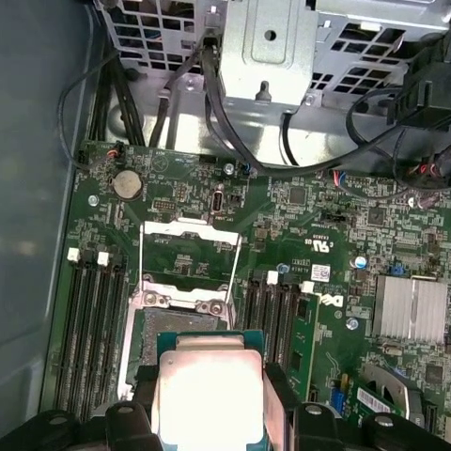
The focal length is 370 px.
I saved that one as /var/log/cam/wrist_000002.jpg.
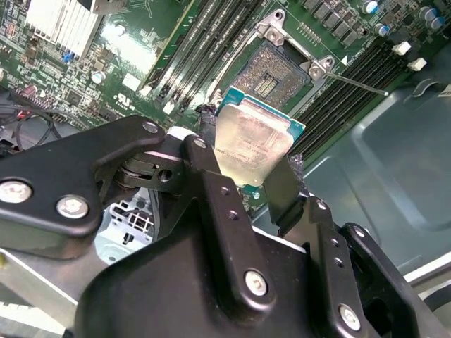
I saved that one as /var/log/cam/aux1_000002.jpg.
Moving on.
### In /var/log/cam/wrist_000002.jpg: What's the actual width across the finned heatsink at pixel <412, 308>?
Approximately 4.5 cm.

